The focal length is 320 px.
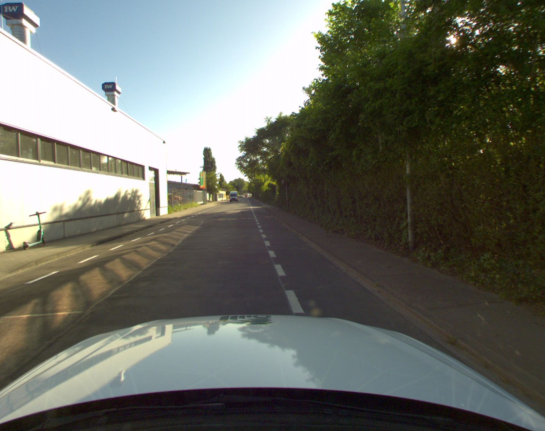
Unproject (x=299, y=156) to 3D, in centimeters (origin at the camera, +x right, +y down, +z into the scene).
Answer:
(114, -267, 1441)

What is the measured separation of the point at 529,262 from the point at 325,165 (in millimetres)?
8699

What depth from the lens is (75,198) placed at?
13.8m

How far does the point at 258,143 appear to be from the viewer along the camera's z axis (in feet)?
98.9

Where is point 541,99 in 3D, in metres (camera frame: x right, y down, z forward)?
(3.34, -1.45, 4.27)

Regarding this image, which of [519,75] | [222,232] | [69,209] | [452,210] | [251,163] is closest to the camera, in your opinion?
[519,75]

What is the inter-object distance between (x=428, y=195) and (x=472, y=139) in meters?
1.57

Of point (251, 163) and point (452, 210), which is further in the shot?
point (251, 163)

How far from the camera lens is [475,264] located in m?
5.73

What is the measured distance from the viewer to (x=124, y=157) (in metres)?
20.1

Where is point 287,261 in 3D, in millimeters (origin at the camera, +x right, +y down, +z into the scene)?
(280, 996, 7272)

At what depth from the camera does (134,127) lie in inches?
860

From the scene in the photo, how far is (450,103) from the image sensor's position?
560cm

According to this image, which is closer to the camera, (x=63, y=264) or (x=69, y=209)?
(x=63, y=264)

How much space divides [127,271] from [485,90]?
7001 mm

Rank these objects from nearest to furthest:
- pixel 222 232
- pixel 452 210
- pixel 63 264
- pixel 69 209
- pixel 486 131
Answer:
pixel 486 131
pixel 452 210
pixel 63 264
pixel 222 232
pixel 69 209

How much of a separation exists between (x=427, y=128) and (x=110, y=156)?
58.8 ft

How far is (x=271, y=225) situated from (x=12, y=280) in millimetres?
10938

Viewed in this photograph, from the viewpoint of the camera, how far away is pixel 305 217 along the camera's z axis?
19.2 meters

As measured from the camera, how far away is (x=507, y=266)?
17.0 ft

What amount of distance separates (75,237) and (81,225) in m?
2.00

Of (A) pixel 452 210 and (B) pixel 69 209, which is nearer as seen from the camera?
(A) pixel 452 210

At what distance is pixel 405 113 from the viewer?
20.5ft
